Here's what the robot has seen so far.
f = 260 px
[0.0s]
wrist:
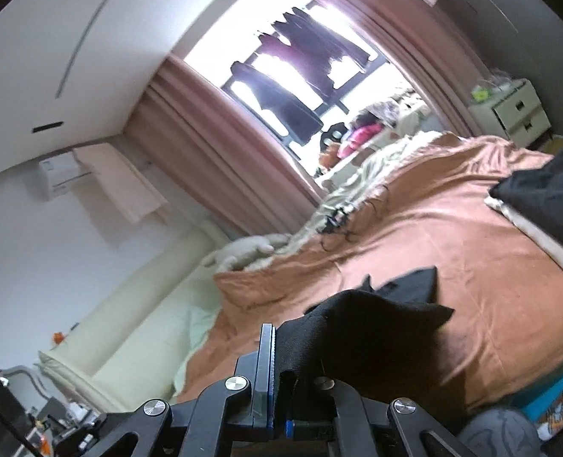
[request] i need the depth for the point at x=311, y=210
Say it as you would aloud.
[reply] two hundred three centimetres
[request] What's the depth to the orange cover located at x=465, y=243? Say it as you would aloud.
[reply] forty-nine centimetres
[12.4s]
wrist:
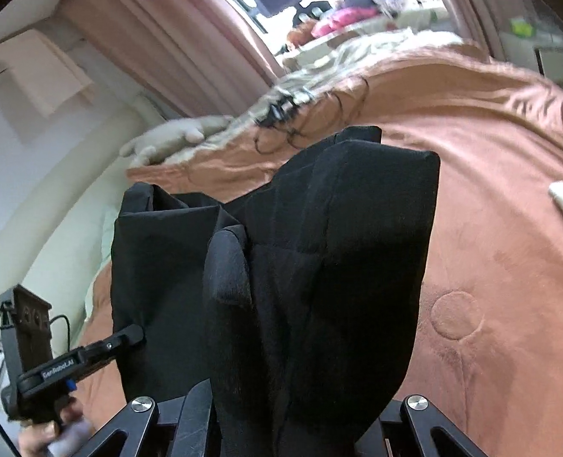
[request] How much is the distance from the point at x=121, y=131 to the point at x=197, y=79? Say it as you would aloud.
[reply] sixty-two centimetres
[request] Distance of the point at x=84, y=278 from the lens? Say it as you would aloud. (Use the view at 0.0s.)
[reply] one hundred thirty centimetres
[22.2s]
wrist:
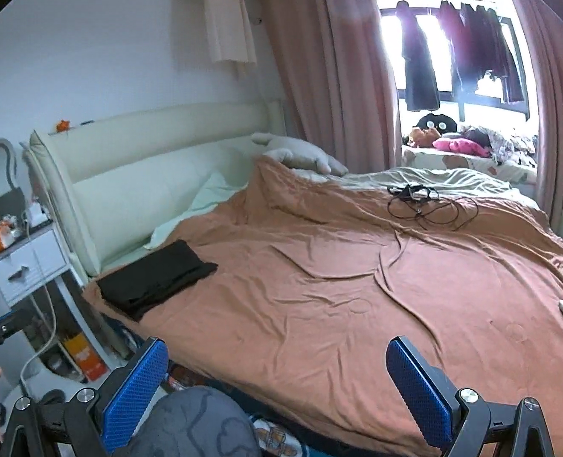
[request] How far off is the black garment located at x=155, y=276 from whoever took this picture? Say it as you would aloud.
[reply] sixty-eight centimetres
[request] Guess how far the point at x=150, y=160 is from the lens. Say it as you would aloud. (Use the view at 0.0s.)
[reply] two hundred twenty-seven centimetres
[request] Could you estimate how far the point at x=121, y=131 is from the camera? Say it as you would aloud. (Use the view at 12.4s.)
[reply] one hundred forty-seven centimetres
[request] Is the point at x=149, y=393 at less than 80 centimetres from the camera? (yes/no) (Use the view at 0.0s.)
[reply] no
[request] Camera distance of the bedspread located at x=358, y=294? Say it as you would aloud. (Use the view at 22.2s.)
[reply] fifty-one centimetres
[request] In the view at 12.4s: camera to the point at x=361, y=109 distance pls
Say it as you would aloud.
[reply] sixty-three centimetres
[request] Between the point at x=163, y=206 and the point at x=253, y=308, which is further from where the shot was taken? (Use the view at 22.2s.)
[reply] the point at x=163, y=206
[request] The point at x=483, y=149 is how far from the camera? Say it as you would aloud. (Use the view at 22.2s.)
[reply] one hundred thirty-two centimetres
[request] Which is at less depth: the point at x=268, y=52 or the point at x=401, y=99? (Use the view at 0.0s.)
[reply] the point at x=401, y=99
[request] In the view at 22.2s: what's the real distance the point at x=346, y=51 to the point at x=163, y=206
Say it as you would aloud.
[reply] one hundred fifty-five centimetres
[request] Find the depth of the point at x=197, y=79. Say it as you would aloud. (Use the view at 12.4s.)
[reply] one hundred forty-five centimetres
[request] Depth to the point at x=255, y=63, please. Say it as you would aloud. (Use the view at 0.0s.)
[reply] two hundred twenty-three centimetres
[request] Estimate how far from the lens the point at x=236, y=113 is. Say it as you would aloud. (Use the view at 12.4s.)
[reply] one hundred sixty-two centimetres
